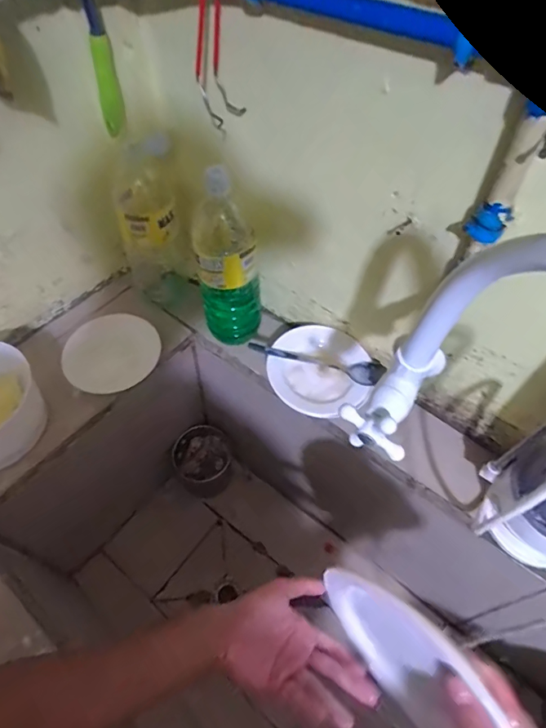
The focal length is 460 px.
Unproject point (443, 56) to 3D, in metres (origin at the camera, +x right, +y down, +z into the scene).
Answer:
(0.137, -0.246, 0.353)

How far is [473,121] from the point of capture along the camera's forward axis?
37.6 centimetres

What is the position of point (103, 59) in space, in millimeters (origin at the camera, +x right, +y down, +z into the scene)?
(-204, -365, 522)

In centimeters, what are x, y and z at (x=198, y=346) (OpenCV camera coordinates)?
(-12.6, -3.1, 77.0)

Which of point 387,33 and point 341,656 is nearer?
point 387,33

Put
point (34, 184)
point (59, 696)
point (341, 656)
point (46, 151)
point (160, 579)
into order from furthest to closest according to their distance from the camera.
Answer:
point (160, 579) → point (34, 184) → point (46, 151) → point (341, 656) → point (59, 696)

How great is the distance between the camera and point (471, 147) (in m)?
0.395

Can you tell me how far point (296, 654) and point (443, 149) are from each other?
0.515m

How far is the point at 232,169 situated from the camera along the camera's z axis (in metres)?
0.590

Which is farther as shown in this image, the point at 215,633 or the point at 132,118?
the point at 132,118

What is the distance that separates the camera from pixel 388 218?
492 millimetres

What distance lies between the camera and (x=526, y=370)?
0.532m

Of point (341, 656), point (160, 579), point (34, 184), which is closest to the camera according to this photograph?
point (341, 656)

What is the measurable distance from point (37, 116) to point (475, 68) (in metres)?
0.526

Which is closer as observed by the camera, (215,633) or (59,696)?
(59,696)

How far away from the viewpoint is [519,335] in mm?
506

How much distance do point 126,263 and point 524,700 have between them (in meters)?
1.059

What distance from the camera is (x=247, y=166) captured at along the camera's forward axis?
22.76 inches

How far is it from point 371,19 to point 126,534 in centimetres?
95.5

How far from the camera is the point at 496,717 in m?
0.311

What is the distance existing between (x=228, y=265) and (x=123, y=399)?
0.919ft

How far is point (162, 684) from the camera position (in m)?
0.421
